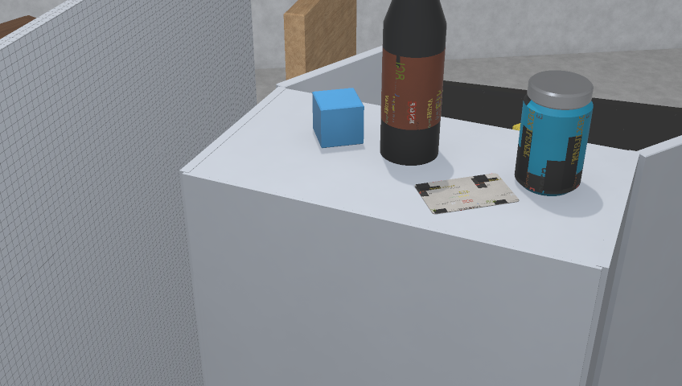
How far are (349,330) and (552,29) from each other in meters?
3.90

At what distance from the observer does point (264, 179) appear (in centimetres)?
83.1

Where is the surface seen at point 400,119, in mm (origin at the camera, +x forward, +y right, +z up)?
(830, 57, 71)

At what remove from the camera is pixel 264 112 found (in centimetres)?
95.8

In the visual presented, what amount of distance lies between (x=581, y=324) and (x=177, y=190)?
0.94 m

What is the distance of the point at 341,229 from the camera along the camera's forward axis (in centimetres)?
79.5

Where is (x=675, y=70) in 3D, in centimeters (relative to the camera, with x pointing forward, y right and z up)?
(435.4, 170.0, 62.4)

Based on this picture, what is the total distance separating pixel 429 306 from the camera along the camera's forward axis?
2.619 feet

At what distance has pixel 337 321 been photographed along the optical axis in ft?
2.80

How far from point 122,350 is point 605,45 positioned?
3747 millimetres

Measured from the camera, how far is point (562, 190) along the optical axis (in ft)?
2.61

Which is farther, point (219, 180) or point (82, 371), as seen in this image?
point (82, 371)

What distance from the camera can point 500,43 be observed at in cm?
446.7

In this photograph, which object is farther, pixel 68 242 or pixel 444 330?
pixel 68 242

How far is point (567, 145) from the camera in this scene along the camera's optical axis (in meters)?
0.77

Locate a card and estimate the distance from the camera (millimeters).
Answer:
(466, 193), 807 millimeters

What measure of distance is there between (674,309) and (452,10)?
136.39 inches

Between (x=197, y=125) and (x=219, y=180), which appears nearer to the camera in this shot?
(x=219, y=180)
